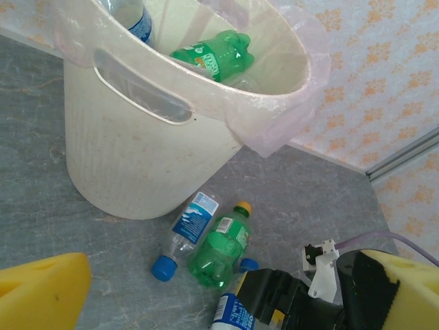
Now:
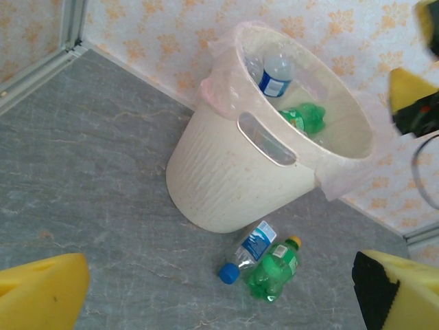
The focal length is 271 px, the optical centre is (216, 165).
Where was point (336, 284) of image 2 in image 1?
[300, 242]
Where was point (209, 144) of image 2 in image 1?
[81, 110]
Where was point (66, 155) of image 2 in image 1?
out of view
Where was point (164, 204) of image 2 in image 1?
[67, 199]
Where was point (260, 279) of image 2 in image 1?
[202, 266]
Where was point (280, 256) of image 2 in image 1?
[225, 231]
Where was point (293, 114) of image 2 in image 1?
[200, 50]
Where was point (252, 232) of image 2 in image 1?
[186, 210]
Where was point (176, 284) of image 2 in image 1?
[95, 299]
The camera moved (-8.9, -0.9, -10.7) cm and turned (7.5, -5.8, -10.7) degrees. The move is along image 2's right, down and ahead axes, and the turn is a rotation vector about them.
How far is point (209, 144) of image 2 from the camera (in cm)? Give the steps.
In image 1: (81, 110)
Lens distortion: small
With the camera's turn undone = (81, 110) rotated by (-7.5, 5.8, 10.7) degrees = (125, 128)
Disparity in x = 125 - 209 = -84 px
Pixels from centre = 125 - 216 = -91 px
Depth = (focal length * move right - pixels from centre * move ahead) / disparity = (271 * (-8.9) - (-91) * (-10.7)) / (-84) = (-2411.9 - 973.7) / (-84) = -3385.6 / (-84) = 40.3 cm
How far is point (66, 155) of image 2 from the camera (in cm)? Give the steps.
In image 1: out of view, so can't triangulate
Depth by eye ≈ 46.9 cm
